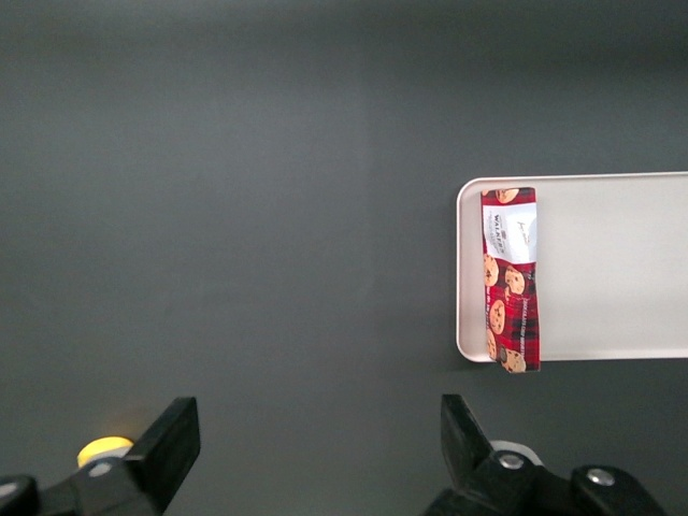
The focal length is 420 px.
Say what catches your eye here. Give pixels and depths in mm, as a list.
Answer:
- pale pinkish tray [624,270]: 594 mm
- red cookie box [511,277]: 531 mm

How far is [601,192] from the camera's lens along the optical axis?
1.897 feet

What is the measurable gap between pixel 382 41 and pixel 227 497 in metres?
0.731

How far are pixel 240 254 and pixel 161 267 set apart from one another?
0.120 m

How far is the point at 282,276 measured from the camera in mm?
611

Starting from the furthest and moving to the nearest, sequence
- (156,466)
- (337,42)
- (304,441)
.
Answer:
(304,441) > (337,42) > (156,466)

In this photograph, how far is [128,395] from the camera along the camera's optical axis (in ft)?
2.134

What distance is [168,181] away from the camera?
0.594 meters

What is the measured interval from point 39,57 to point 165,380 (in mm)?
491

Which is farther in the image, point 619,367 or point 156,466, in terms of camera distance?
point 619,367

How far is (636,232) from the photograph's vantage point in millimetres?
585

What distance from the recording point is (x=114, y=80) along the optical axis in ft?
1.882

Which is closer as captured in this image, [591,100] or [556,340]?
[591,100]

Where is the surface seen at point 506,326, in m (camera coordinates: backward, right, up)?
(-0.552, 0.212, -0.083)

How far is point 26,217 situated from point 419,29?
2.037 ft

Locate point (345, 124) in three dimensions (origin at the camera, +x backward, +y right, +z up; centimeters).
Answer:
(-57.4, -0.2, 19.2)

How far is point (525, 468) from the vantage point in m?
0.100

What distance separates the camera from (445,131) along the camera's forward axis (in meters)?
0.571
